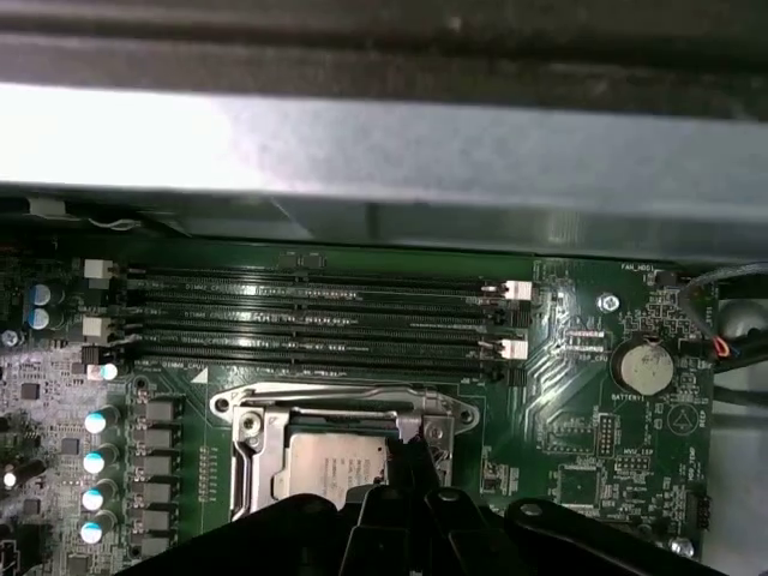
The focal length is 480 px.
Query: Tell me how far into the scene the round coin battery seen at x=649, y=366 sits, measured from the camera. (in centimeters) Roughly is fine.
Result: about 18 centimeters
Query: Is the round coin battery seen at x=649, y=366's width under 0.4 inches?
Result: no
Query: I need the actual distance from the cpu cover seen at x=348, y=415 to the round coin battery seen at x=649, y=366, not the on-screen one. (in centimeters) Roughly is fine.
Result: about 11 centimeters
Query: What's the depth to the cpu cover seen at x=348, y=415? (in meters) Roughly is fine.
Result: about 0.18 meters
